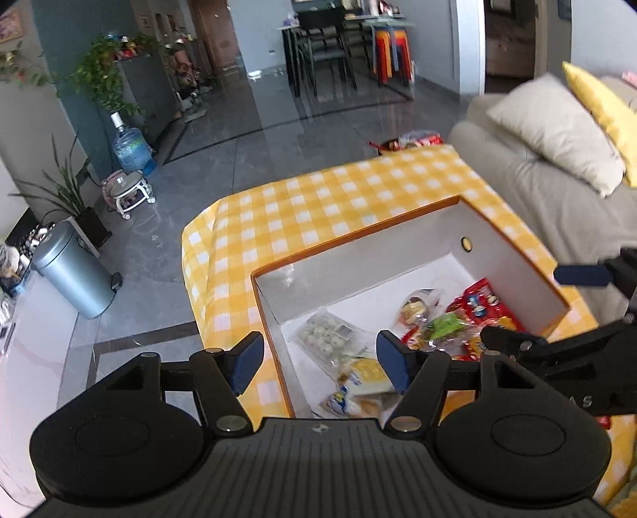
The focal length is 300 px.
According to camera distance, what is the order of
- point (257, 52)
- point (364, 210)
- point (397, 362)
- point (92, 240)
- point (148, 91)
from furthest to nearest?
point (257, 52) → point (148, 91) → point (92, 240) → point (364, 210) → point (397, 362)

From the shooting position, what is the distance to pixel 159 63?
2363 millimetres

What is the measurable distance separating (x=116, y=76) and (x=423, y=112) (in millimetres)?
2443

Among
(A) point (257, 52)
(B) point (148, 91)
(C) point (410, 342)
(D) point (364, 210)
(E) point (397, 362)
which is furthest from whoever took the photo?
(A) point (257, 52)

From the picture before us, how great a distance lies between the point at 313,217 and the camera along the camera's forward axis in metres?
0.559

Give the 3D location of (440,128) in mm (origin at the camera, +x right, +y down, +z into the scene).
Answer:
(784, -898, 1682)

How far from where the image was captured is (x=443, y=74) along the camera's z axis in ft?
6.436

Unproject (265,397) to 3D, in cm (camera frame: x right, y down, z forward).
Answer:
(-6.8, 16.3, 34.0)

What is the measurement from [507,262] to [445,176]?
1.102 feet

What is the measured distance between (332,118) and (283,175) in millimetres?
827

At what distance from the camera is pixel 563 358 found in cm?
9.4

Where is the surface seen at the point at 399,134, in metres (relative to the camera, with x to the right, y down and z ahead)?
(0.494, -0.817, 1.669)

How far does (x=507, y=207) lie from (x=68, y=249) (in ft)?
4.595

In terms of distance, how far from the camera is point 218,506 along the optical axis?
36 millimetres

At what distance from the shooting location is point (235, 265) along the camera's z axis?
50.6cm

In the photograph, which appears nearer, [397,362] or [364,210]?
[397,362]

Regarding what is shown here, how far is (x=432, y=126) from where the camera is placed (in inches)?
67.29

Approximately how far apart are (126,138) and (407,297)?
225.0 centimetres

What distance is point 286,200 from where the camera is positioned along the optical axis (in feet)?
2.005

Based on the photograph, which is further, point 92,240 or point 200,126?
point 200,126

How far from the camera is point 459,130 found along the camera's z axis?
828mm

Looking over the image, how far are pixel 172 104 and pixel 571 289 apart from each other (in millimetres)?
3668

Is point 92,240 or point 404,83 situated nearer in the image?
point 92,240
